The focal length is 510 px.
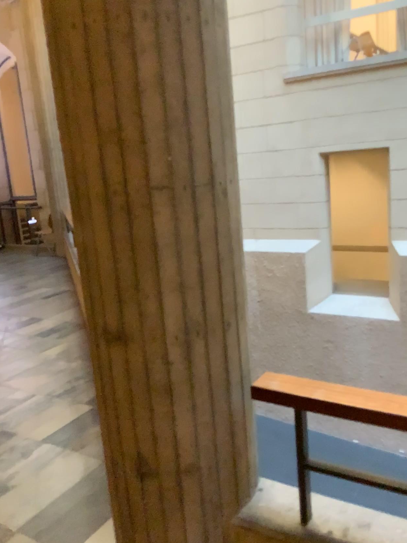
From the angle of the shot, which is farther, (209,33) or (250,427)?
(250,427)

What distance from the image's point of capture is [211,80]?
142 cm

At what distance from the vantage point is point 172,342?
1491 mm

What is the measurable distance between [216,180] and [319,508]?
3.54 ft

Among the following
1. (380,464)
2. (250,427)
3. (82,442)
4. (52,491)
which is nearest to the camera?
(380,464)

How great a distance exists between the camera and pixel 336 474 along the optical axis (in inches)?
60.9

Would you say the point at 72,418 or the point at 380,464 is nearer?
the point at 380,464

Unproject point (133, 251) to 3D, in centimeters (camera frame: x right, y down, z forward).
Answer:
(-20, -6, 143)

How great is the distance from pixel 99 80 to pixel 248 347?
36.9 inches

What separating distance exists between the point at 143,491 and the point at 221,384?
1.41 feet

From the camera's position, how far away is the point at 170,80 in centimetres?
134

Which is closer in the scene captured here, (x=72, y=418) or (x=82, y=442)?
(x=82, y=442)

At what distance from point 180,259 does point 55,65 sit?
647 mm

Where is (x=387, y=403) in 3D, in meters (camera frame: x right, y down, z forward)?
(0.50, 0.36, 1.39)

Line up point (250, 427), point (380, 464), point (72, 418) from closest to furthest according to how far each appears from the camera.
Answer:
point (380, 464), point (250, 427), point (72, 418)

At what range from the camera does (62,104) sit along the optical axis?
4.73ft

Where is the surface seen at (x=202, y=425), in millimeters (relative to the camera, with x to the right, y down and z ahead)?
(-4, 467, 1569)

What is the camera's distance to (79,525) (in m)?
2.36

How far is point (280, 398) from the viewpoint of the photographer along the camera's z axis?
59.9 inches

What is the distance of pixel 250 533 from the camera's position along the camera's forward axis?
1.65 m

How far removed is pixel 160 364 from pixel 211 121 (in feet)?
2.33

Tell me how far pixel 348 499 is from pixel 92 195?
127 centimetres

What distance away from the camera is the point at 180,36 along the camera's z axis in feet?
4.39
